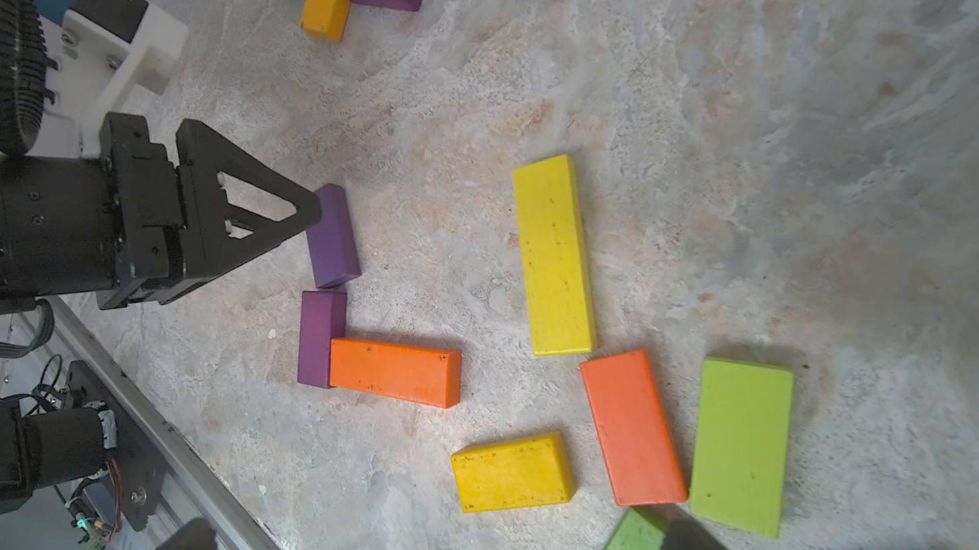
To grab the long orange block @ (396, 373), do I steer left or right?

left

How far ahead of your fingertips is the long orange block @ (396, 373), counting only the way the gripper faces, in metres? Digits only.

0.157

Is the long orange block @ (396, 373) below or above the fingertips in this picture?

above

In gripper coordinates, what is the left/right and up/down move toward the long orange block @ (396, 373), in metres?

left by 0.027, then down by 0.080

